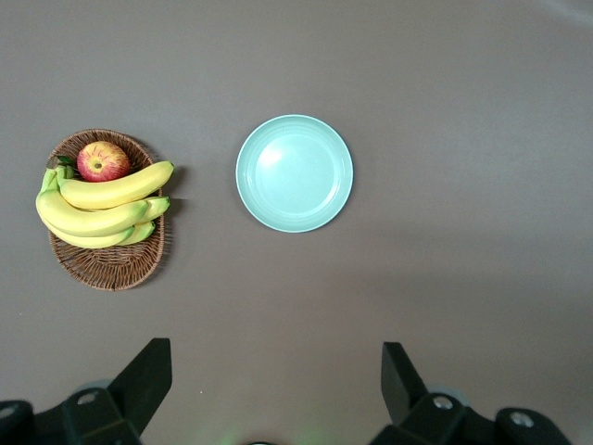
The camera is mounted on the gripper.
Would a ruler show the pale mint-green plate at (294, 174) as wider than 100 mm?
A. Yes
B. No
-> A
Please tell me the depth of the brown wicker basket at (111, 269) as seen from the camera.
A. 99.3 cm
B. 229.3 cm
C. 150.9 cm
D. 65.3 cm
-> D
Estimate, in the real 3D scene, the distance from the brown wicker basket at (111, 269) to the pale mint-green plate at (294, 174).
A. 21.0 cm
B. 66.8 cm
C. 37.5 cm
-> C
